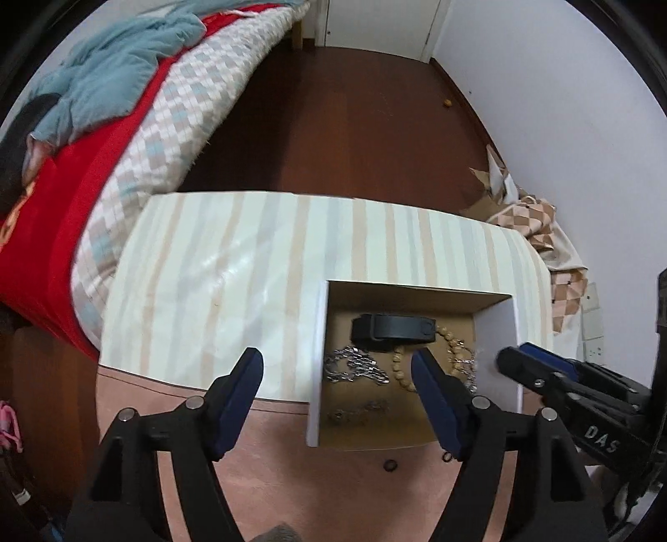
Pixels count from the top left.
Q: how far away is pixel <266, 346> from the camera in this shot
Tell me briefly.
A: Roughly 22.5 cm from the viewpoint.
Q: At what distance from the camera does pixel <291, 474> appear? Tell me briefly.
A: 18.6 cm or so.
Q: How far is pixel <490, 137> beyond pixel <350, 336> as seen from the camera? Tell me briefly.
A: Close to 74.9 cm.
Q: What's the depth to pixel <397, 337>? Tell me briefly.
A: Close to 18.9 cm.
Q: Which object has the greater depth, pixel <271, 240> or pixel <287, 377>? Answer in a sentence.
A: It's pixel <271, 240>.
